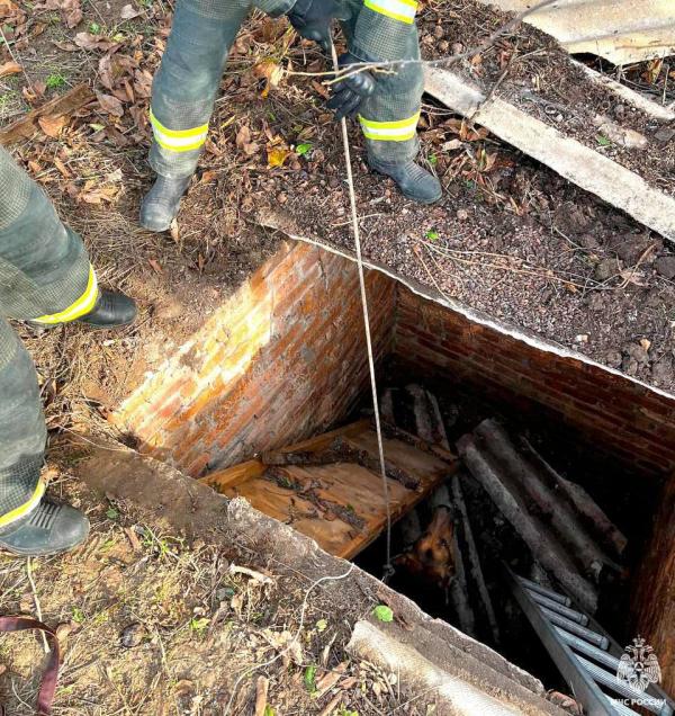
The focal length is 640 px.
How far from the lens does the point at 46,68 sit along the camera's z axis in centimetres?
358

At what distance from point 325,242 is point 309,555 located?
1.50 metres

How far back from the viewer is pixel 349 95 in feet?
7.86

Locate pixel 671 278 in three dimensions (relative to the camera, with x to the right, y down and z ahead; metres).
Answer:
(1.49, -0.35, 2.86)

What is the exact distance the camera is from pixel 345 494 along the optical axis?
3.55 m

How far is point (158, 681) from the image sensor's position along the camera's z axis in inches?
84.7

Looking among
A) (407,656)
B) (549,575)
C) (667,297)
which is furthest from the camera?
(549,575)

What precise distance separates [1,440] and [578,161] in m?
2.64

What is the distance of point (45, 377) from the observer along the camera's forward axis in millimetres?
2791

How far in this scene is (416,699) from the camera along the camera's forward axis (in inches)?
82.2

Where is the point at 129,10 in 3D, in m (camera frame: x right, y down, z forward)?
(-1.18, -1.98, 3.65)

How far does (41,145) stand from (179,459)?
1.77m

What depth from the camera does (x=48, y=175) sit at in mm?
3195

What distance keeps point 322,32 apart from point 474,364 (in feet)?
9.09

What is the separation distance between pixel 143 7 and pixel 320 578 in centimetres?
328

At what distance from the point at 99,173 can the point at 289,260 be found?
1052mm

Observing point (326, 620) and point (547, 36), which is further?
point (547, 36)

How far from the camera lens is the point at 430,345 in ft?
15.6

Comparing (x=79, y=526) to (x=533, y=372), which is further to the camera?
(x=533, y=372)

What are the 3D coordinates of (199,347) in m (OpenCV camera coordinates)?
(-0.64, -0.05, 2.99)

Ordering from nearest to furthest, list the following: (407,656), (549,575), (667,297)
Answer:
(407,656)
(667,297)
(549,575)

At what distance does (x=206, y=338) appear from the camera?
3000 millimetres

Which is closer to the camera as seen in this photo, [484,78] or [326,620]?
[326,620]
